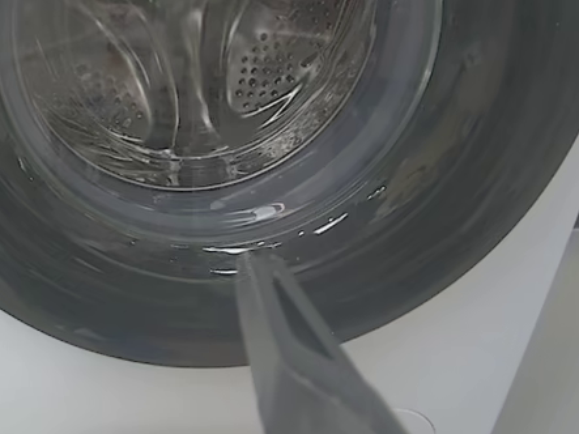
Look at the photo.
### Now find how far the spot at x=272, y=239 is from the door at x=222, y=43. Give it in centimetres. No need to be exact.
approx 16 centimetres

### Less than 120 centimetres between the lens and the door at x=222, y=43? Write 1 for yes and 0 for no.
1

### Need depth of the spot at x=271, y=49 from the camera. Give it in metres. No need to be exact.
The camera is 0.51 metres from the spot at x=271, y=49.

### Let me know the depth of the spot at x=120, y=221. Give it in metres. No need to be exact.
0.50 metres.

